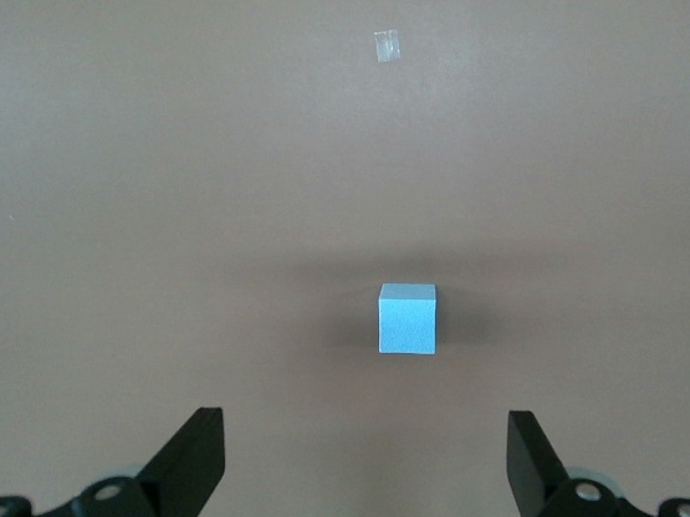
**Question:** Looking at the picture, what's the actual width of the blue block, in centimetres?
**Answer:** 5.9

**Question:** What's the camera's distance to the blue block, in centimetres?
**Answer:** 50.6

